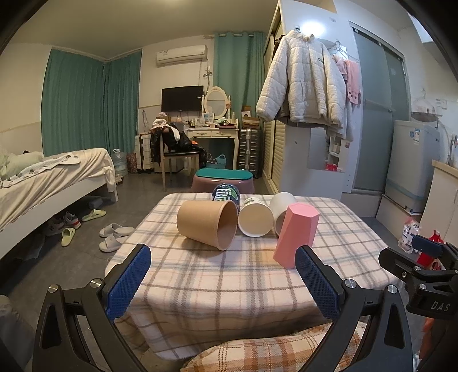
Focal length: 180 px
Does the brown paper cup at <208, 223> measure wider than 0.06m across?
Yes

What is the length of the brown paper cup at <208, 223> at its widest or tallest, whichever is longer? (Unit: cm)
11.6cm

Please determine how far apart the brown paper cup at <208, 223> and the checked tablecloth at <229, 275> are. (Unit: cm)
8.7cm

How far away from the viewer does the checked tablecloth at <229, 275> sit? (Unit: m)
0.249m

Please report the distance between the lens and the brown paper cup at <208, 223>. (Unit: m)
0.275m

